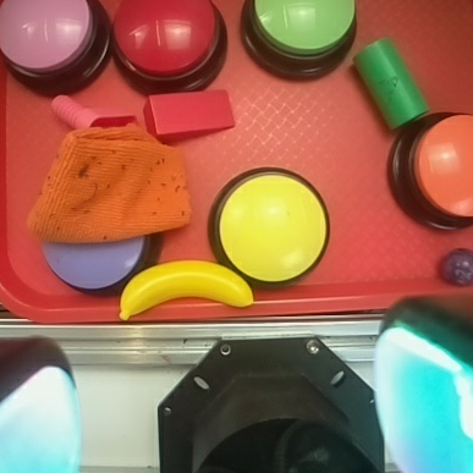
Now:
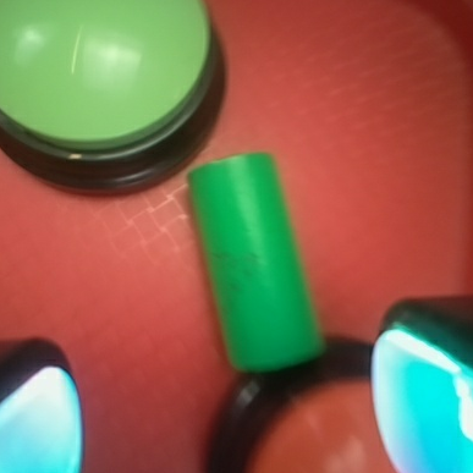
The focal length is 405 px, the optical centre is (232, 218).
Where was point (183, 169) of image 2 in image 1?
[343, 59]
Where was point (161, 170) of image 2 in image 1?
[338, 59]
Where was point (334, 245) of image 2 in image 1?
[420, 78]
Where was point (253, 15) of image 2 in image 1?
out of view
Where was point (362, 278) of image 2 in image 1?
[437, 91]
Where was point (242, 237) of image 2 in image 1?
[388, 72]
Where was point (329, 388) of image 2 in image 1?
[437, 124]
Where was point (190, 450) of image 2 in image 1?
[380, 179]
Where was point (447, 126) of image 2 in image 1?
[461, 9]
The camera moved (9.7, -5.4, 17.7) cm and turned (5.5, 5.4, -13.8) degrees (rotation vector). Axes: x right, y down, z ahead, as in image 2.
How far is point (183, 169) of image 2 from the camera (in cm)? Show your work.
In image 1: (343, 59)
Lens distortion: small
Corrected for the turn = (343, 59) rotated by (-5.5, -5.4, 13.8) degrees = (329, 130)
Disparity in x = 329 - 183 = 146 px
Pixels from centre = 329 - 232 = 97 px
Depth = (focal length * move right - pixels from centre * move ahead) / disparity = (405 * 9.7 - 97 * 17.7) / 146 = (3928.5 - 1716.9) / 146 = 2211.6 / 146 = 15.1 cm
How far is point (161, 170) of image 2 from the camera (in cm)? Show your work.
In image 1: (338, 59)
Lens distortion: small
Corrected for the turn = (338, 59) rotated by (-5.5, -5.4, 13.8) degrees = (324, 129)
Disparity in x = 324 - 161 = 163 px
Pixels from centre = 324 - 232 = 92 px
Depth = (focal length * move right - pixels from centre * move ahead) / disparity = (405 * 9.7 - 92 * 17.7) / 163 = (3928.5 - 1628.4) / 163 = 2300.1 / 163 = 14.1 cm
